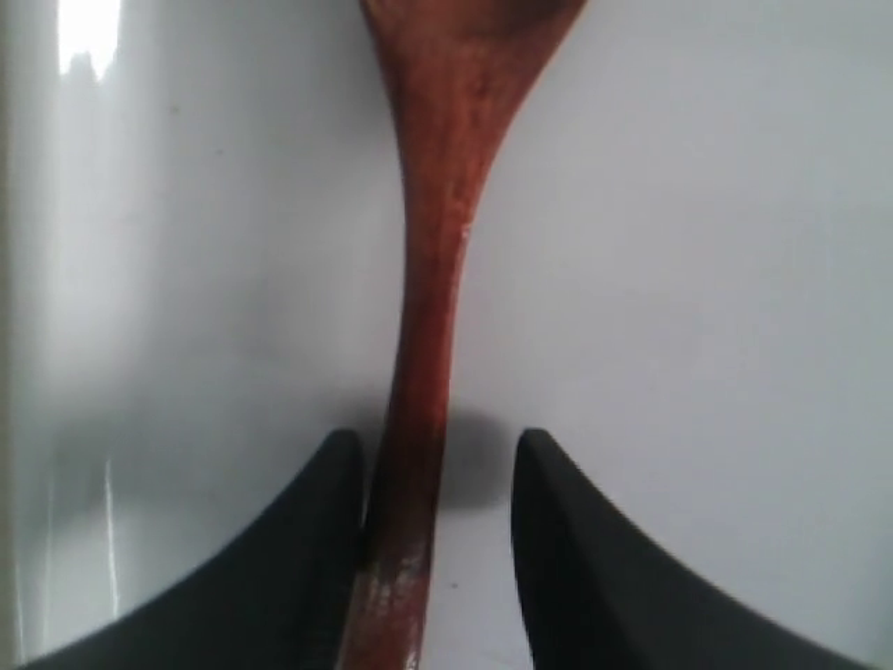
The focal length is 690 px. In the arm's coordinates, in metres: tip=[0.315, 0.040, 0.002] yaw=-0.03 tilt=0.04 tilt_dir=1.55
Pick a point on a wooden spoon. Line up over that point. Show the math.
Wooden spoon: pixel (461, 62)
Spot straight below the gripper: (441, 488)
Offset right in the image ≈ 0.001 m
Offset up in the image ≈ 0.070 m
Image right, in the arm's axes = (cos(yaw), sin(yaw)) = (cos(-0.03), sin(-0.03)) = (1.000, -0.030)
Image up, in the arm's axes = (-sin(yaw), cos(yaw)) = (0.030, 1.000)
Move = offset right * image right + offset up * image up = 0.001 * (1.000, -0.030) + 0.070 * (0.030, 1.000) = (0.003, 0.070) m
Target = tip + move = (0.315, 0.040) + (0.003, 0.070) = (0.318, 0.110) m
Length of the move = sqrt(0.003^2 + 0.070^2) = 0.070 m
Already lined up (within 0.02 m)? 0.070 >= 0.02, so no
